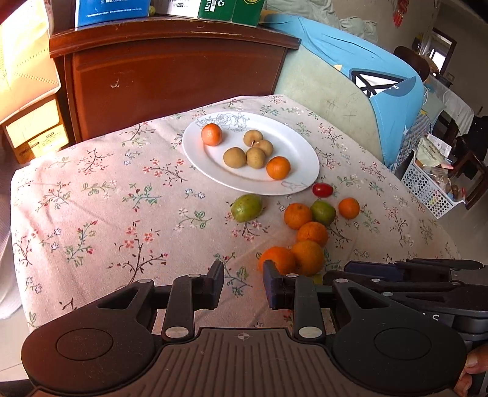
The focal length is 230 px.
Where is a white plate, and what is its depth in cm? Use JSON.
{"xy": [290, 145], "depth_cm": 35.9}
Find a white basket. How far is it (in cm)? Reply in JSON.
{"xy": [415, 180], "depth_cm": 101.3}
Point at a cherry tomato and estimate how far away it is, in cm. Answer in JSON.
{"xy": [322, 191], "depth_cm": 29.3}
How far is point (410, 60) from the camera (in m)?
1.209
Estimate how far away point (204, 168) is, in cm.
26.8
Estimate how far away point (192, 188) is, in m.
0.262
